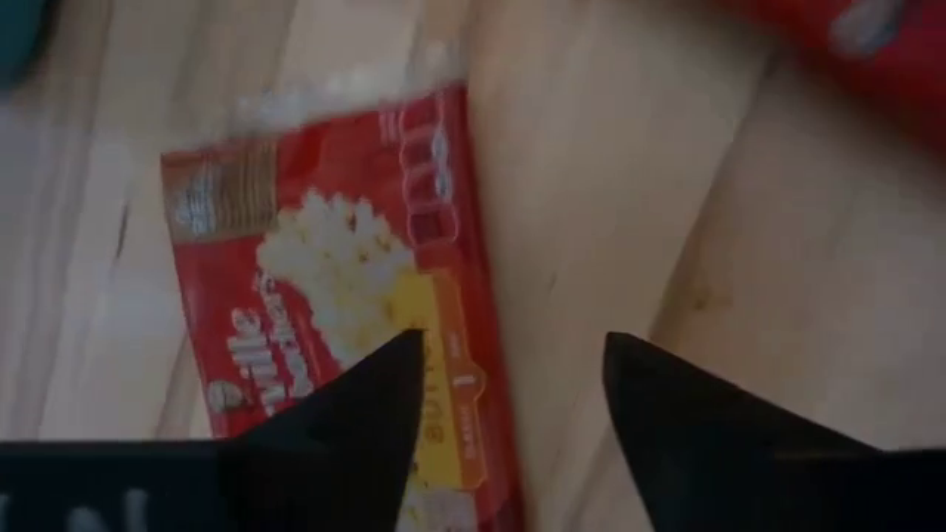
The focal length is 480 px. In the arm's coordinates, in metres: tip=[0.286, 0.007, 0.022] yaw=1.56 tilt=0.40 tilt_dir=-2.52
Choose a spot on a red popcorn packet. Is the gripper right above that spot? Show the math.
Red popcorn packet: at (322, 219)
Spot straight below the gripper: (538, 333)
Error right in the image ≈ -0.065 m
Error up in the image ≈ 0.034 m
Image right, in the arm's axes = (cos(yaw), sin(yaw)) = (cos(1.56), sin(1.56)) = (0.011, 1.000)
Image up, in the arm's axes = (-sin(yaw), cos(yaw)) = (-1.000, 0.011)
Move = error right × image right + error up × image up = -0.065 × (0.011, 1.000) + 0.034 × (-1.000, 0.011) = (-0.035, -0.065) m
Goal = tip + move = (0.286, 0.007) + (-0.035, -0.065) = (0.251, -0.058) m
Length of the move = √((-0.035)² + (-0.065)²) = 0.074 m
Lined up (within 0.02 m)? 0.074 ≥ 0.02, so no
